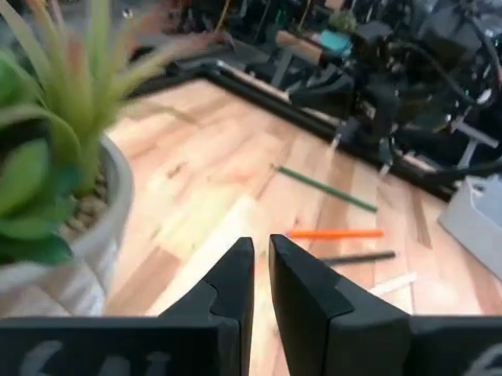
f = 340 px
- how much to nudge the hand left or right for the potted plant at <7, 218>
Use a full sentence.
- Measured left/right from the fingertips, the potted plant at <7, 218> sits 3.1 inches to the left.
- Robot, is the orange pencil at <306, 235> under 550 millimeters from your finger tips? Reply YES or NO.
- YES
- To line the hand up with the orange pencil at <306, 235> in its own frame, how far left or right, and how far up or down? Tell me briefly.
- Move 3.1 inches to the right and 5.0 inches down.
